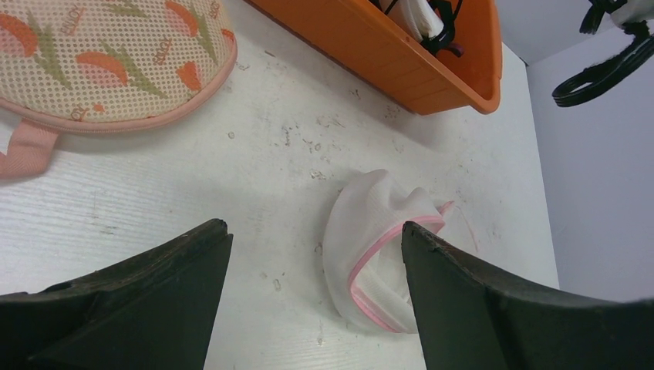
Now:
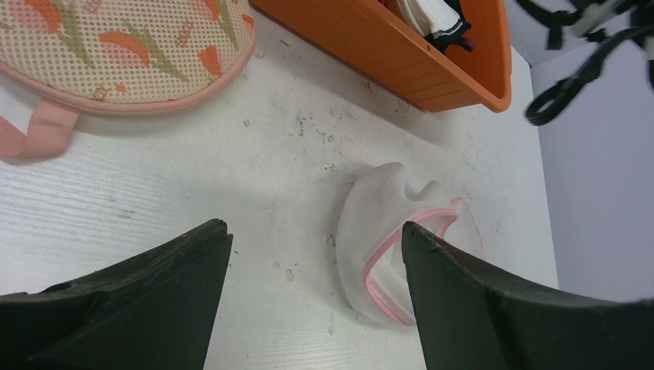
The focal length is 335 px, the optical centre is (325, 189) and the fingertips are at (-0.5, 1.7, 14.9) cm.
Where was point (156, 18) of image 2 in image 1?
[134, 37]
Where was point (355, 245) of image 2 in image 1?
[340, 254]
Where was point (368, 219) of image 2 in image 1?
[352, 228]
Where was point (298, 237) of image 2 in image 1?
[285, 247]
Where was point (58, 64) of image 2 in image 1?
[35, 86]
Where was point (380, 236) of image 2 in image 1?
[363, 244]
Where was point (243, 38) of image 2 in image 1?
[222, 52]
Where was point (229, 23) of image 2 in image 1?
[208, 38]
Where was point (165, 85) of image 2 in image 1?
[143, 103]
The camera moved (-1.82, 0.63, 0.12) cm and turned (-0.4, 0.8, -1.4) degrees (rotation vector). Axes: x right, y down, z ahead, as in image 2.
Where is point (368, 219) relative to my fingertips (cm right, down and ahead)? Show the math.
In image 1: (352, 228)
Lens distortion: small
With the camera's turn undone = (352, 228) rotated by (0.4, -0.8, 1.4) degrees = (346, 226)
Shift in x = 346 − 368 = -22 px
Pixels from centre = 346 − 325 = 21 px
Depth = (focal length × move right − pixels from centre × move ahead) / shift = (335 × (-1.82) − 21 × 0.12) / (-22) = (-609.7 − 2.52) / (-22) = -612.22 / (-22) = 27.8 cm
Right of the camera = (x − centre x) × depth / focal length = (368 − 325) × 27.8 / 335 = 3.6 cm
Down from the camera = (y − centre y) × depth / focal length = (219 − 189) × 27.8 / 335 = 2.5 cm
Offset = (right, down, depth) − fingertips = (3.6, 2.5, 27.8) − (-0.5, 1.7, 14.9) = (4.1, 0.8, 12.9) cm
Would the fingertips close on that exact spot? no
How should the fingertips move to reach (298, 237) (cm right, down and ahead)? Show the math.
In image 1: (285, 247)
Lens distortion: small
With the camera's turn undone = (285, 247) rotated by (0.4, -0.8, 1.4) degrees = (279, 244)
Shift in x = 279 − 298 = -19 px
Pixels from centre = 279 − 325 = -46 px
Depth = (focal length × move right − pixels from centre × move ahead) / shift = (335 × (-1.82) − (-46) × 0.12) / (-19) = (-609.7 − (-5.52)) / (-19) = -604.18 / (-19) = 31.8 cm
Right of the camera = (x − centre x) × depth / focal length = (298 − 325) × 31.8 / 335 = -2.6 cm
Down from the camera = (y − centre y) × depth / focal length = (237 − 189) × 31.8 / 335 = 4.6 cm
Offset = (right, down, depth) − fingertips = (-2.6, 4.6, 31.8) − (-0.5, 1.7, 14.9) = (-2.1, 2.9, 16.9) cm
Would the fingertips close on that exact spot? no
